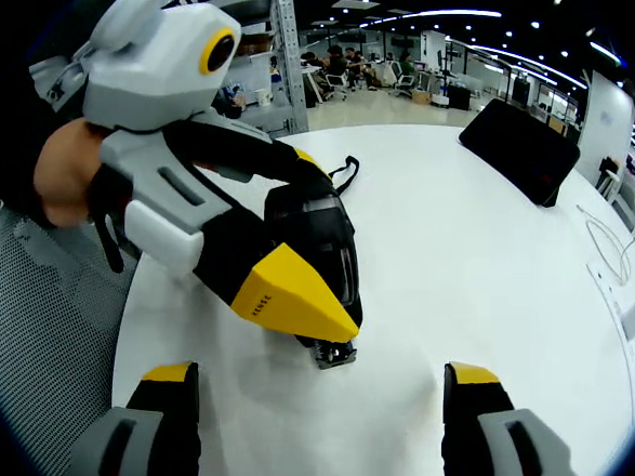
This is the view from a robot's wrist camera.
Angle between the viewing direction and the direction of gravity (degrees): 45
